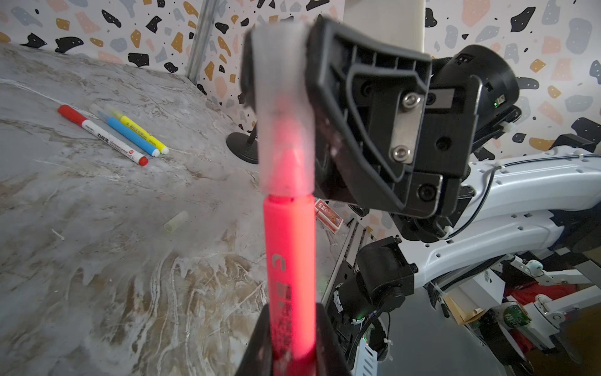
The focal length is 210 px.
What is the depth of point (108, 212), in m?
0.283
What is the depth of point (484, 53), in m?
0.158
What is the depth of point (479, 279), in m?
0.577
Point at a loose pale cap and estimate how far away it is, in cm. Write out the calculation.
Position in the image: (176, 221)
Endpoints: (166, 230), (187, 212)
Apparent size = √((187 − 166)² + (230 − 212)²) = 28 px
True size ≈ 4.1 cm
Distance = focal length × true size / apparent size = 210 × 4.1 / 28 = 30.7 cm
